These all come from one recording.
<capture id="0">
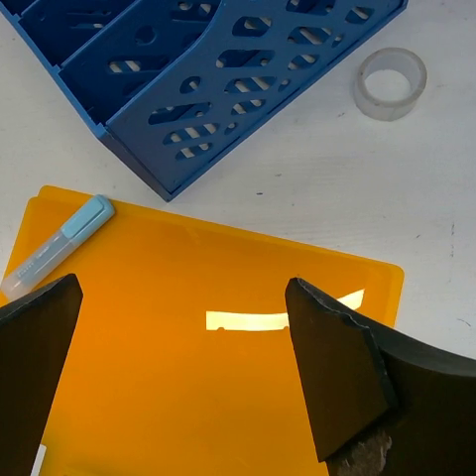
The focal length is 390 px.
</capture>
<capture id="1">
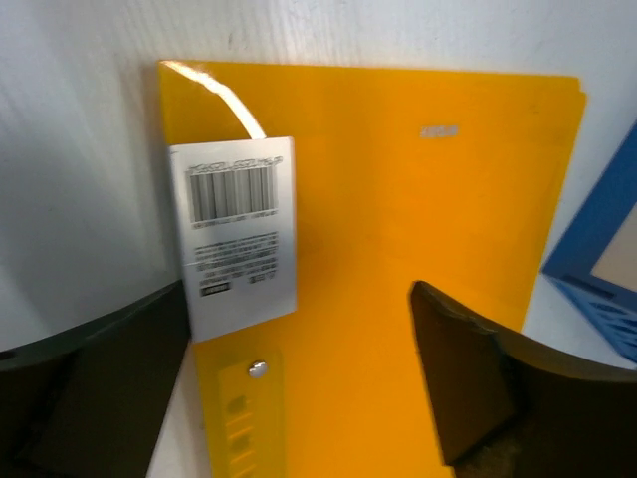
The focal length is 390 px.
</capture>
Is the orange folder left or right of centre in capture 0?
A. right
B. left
B
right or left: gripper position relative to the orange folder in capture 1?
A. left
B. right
A
